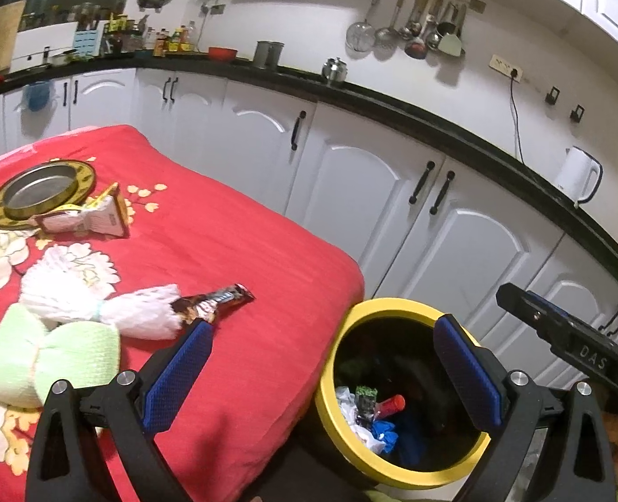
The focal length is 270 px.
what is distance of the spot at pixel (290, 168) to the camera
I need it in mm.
The camera is 840 mm from the spot at pixel (290, 168).
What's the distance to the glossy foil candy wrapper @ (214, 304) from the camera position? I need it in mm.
Close to 198 mm.
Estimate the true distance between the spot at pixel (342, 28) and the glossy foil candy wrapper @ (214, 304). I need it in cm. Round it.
My estimate is 140 cm.
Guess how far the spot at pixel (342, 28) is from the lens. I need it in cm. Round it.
Its depth is about 100 cm.
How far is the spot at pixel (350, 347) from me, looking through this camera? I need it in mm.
The spot at pixel (350, 347) sits about 406 mm away.
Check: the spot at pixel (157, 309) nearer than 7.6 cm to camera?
no
